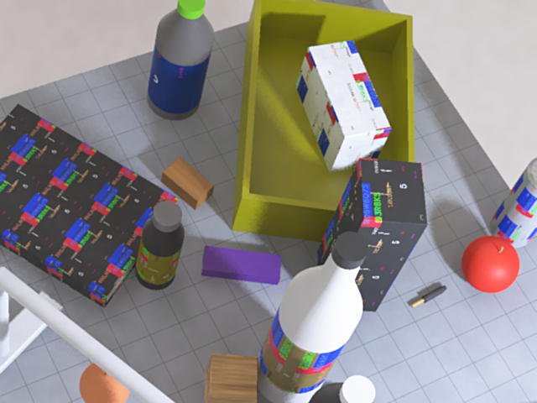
Q1. Judging from the image, how far is the block near (231,379) from the plug near (430,295)?
A1. 28 centimeters

Q2. For this image, determine the depth of point (453,44).
A2. 274 centimeters

Q3. What is the distance between the bottle near (160,247) and point (152,303), measured point to point?
A3. 10 centimeters

Q4. Quick one: how much further out is point (74,2) than the block near (231,379)?
A4. 137 centimeters

Q5. Of the two, the plug near (430,295) and point (213,23), which is closest to the camera?
A5. the plug near (430,295)

Q6. Is point (152,303) less than 70 centimeters away from where the picture was taken? Write 1 for yes and 0 for no.
A6. 0

Q7. Who's farther from the camera here, the bottle near (160,247) or point (305,75)?
A7. point (305,75)

Q8. What is the distance between point (453,44) and point (213,23), measured point to point?
A8. 56 centimeters

